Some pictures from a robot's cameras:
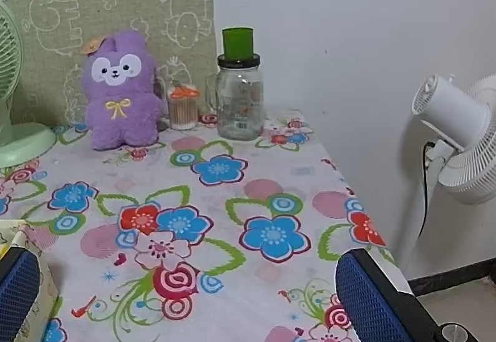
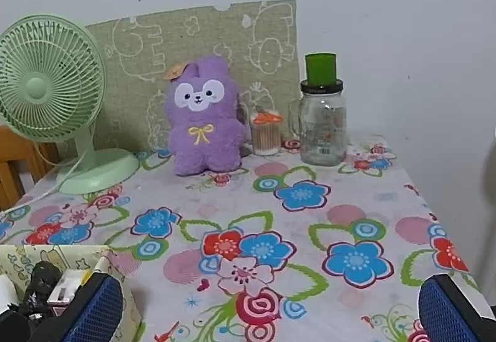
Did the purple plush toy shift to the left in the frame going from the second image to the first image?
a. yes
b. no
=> a
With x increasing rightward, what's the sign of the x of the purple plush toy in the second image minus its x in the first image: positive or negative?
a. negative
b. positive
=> b
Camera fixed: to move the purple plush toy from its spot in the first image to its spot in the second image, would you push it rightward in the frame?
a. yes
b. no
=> a
